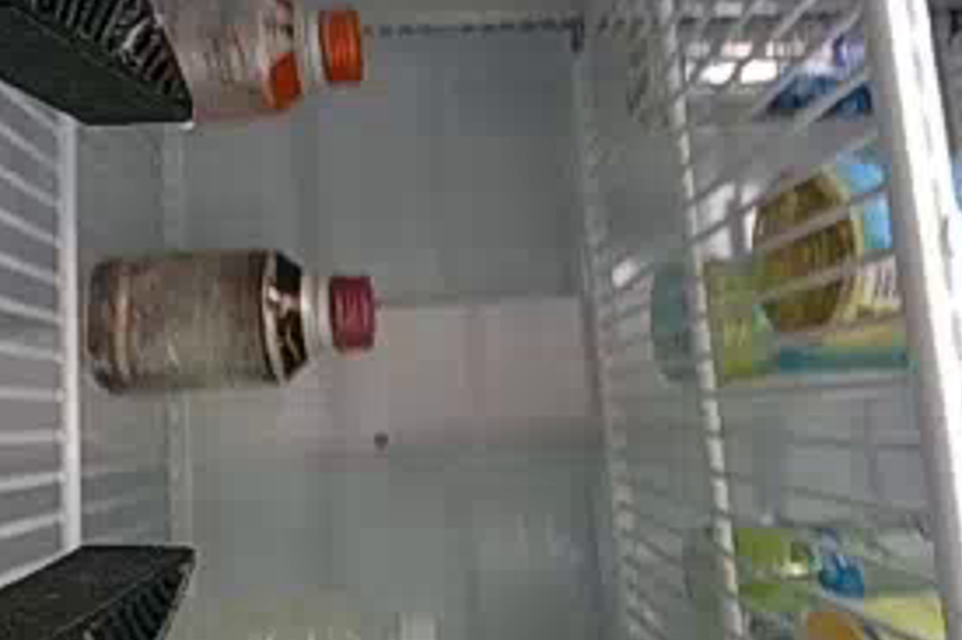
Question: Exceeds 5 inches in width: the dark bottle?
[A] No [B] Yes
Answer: [A]

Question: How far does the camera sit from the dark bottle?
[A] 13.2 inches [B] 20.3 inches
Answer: [A]

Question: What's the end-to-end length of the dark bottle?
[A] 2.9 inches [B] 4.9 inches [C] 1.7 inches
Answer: [B]

